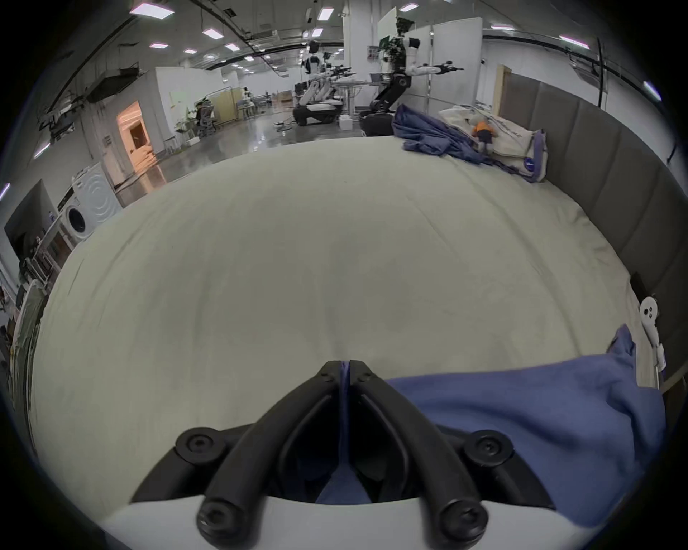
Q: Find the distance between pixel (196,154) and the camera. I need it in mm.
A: 2863 mm
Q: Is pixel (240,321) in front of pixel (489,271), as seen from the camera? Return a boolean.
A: True
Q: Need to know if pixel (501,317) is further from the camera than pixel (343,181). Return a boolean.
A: False
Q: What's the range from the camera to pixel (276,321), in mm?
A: 152 mm
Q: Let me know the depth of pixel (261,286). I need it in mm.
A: 173 mm
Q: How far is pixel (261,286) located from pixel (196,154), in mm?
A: 4621 mm
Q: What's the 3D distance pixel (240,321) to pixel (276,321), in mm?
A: 32 mm
